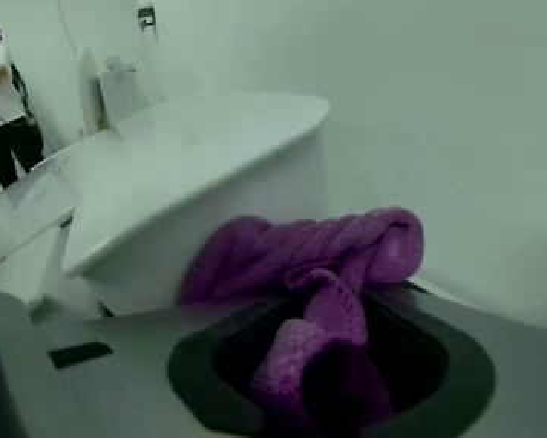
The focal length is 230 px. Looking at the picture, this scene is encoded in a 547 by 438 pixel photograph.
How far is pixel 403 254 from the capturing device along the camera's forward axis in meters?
0.101

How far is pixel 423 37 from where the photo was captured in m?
0.185

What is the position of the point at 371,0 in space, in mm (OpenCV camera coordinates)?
(117, -291, 208)

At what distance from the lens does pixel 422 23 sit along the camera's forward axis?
0.176 m

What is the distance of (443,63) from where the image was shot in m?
0.185

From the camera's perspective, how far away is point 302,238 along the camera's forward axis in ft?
0.359

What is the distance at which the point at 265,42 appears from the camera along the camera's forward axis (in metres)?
0.441

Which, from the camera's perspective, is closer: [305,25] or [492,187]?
[492,187]

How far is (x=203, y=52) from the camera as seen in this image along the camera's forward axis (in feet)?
2.520

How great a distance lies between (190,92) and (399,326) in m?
1.353

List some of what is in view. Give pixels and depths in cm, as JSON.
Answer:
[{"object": "cloth", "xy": [307, 256], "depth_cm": 10.6}]

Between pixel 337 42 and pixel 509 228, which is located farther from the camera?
pixel 337 42

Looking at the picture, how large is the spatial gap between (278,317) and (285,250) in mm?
30

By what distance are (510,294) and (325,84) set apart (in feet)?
1.606

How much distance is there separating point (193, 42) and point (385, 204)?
0.976 meters

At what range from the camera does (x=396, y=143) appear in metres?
0.310

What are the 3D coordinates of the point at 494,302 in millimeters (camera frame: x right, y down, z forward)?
(362, 168, 290)

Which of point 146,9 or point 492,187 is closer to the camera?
point 492,187
